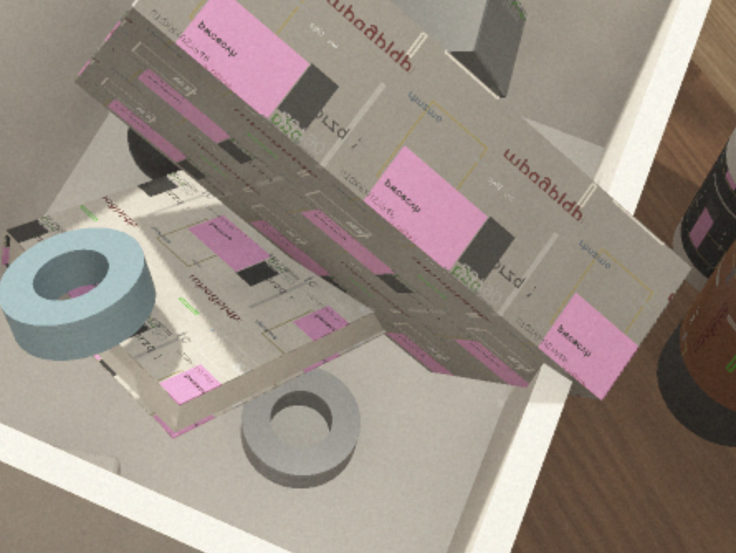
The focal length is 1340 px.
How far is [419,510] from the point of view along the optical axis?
2.243 feet

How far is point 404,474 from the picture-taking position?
27.26 inches

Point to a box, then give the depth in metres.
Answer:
(377,156), 0.454 metres

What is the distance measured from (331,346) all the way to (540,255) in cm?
14.6

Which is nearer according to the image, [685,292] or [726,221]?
[726,221]

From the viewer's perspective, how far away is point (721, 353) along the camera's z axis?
2.177ft

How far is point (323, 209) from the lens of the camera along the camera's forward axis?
497 millimetres

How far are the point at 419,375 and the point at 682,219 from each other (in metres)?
0.184

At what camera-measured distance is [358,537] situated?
67.3cm

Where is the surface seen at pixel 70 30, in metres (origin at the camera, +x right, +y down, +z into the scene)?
(-0.152, -0.126, 0.677)

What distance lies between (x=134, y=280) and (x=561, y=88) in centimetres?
34.6

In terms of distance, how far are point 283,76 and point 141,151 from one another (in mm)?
299

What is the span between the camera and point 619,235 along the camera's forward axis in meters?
0.484

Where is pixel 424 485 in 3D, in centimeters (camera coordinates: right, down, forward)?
(2.9, 10.8, 69.1)

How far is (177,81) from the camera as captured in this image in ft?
1.548

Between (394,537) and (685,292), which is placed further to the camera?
(685,292)

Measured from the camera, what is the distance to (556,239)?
0.476 m
